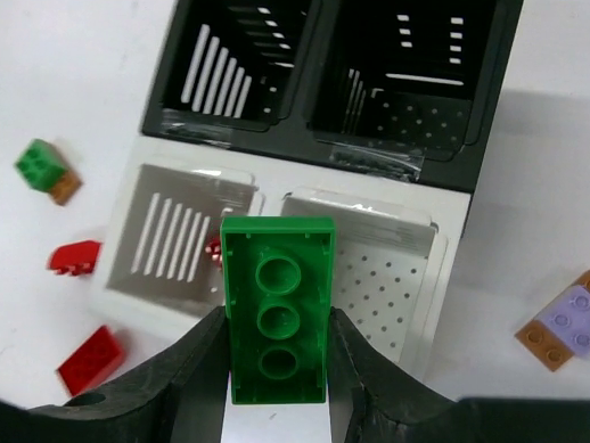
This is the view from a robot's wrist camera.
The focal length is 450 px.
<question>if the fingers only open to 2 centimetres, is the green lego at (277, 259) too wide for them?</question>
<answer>Yes</answer>
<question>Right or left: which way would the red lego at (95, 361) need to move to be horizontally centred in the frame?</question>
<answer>right</answer>
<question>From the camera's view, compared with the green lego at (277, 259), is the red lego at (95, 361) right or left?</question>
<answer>left</answer>
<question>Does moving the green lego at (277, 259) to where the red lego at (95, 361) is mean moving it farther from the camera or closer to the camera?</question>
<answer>farther</answer>
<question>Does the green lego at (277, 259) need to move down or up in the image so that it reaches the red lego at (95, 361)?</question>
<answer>down</answer>
